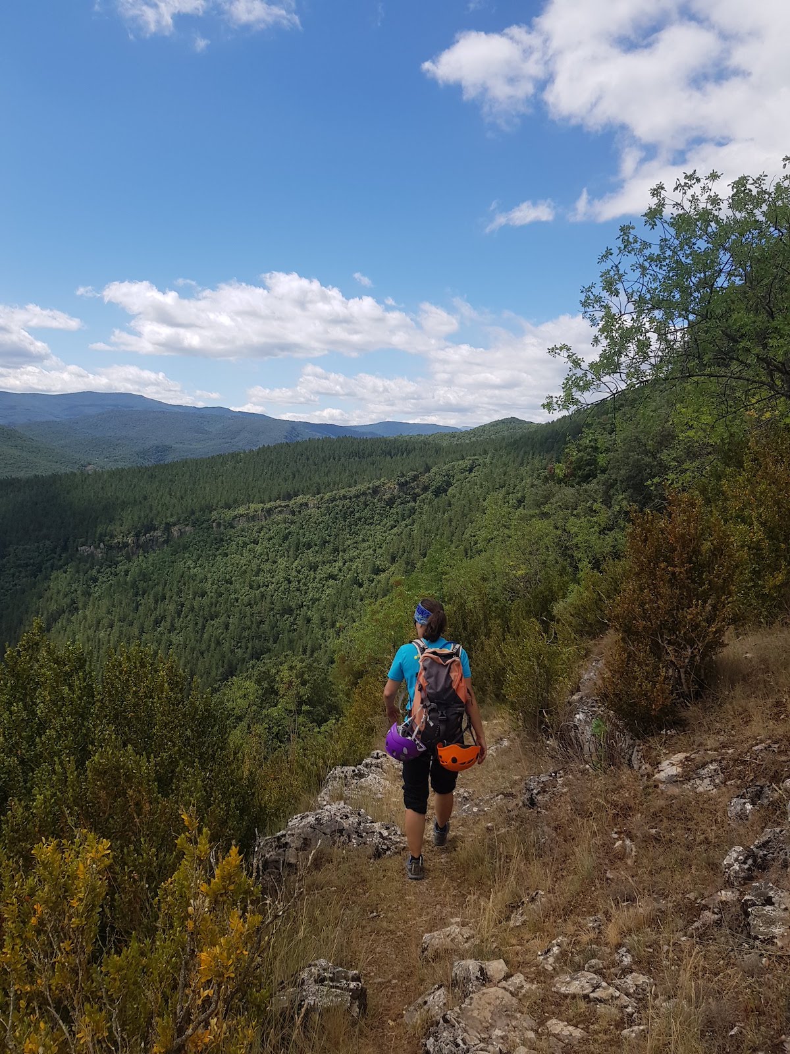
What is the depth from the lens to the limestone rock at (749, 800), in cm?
360.0
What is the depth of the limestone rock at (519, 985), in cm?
288.1
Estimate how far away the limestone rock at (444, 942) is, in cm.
350.2
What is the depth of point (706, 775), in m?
4.059
